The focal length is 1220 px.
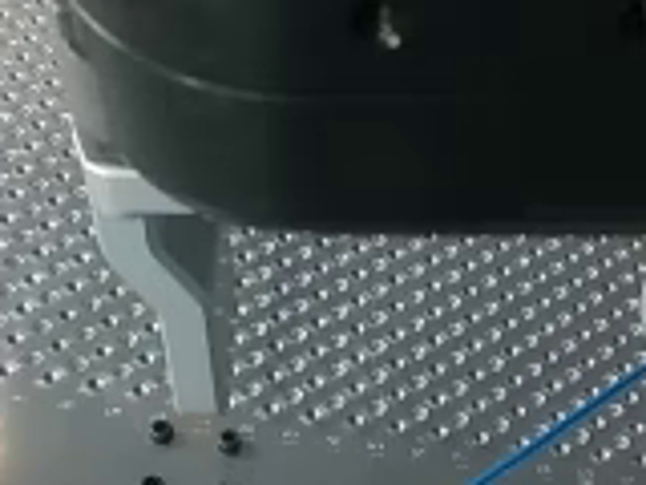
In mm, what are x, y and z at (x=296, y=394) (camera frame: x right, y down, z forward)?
(-12, 71, 570)

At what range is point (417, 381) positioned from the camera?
589 mm

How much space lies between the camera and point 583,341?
631mm

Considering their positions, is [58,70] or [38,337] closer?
[38,337]

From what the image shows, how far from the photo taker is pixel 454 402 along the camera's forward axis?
1.911ft

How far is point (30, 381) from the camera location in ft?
1.797

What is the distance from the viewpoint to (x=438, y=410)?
578 mm

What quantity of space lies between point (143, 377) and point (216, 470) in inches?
2.39

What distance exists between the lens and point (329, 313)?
24.15 inches

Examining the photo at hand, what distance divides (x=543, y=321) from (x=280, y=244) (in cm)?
14.3

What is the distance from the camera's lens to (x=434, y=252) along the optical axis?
0.663 metres

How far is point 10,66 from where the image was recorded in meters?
0.718

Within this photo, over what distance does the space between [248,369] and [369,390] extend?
0.058 metres

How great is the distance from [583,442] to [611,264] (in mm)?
139

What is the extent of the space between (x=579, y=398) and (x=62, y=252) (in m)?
0.266

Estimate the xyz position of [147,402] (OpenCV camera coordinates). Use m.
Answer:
(-0.079, 0.072, 0.550)

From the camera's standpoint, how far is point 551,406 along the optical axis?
1.943 ft

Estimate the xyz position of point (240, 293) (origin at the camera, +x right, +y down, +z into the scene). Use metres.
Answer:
(-0.041, 0.025, 0.614)

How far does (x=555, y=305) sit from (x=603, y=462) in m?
0.106
